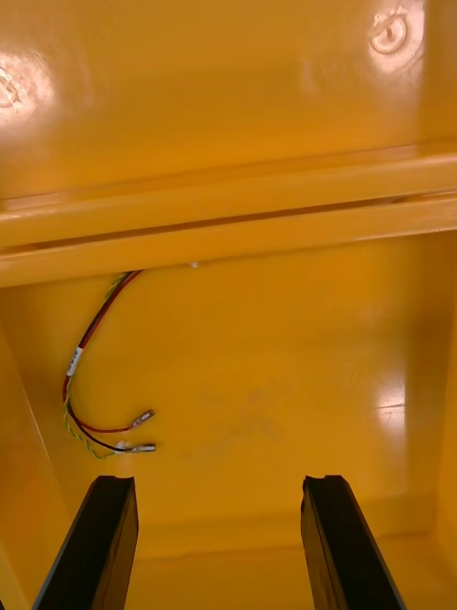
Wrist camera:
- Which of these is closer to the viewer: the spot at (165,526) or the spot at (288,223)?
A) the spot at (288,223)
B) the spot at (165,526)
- A) the spot at (288,223)
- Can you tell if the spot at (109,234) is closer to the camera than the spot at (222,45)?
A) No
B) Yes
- B) Yes
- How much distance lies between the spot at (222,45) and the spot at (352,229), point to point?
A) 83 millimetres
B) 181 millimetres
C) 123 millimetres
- C) 123 millimetres
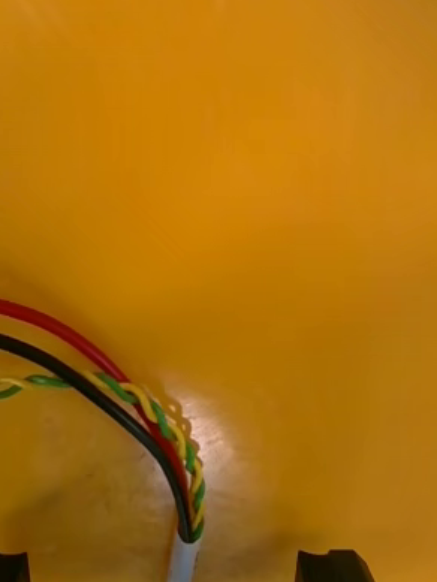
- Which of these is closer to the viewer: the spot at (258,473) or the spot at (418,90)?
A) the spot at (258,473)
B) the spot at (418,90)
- B) the spot at (418,90)
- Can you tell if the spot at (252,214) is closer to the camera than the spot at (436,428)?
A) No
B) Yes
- B) Yes
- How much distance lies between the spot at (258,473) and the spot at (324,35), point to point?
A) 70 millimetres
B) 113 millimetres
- A) 70 millimetres
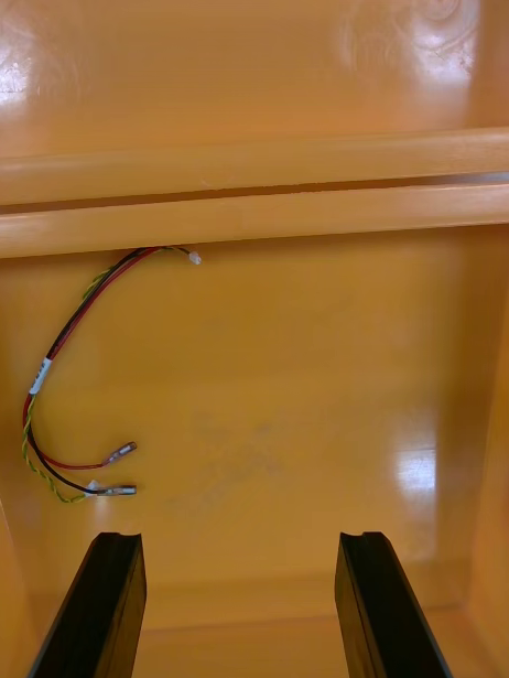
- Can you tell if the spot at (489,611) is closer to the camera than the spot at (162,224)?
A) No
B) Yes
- A) No
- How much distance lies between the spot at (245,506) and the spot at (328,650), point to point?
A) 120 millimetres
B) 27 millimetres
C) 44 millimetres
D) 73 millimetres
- A) 120 millimetres
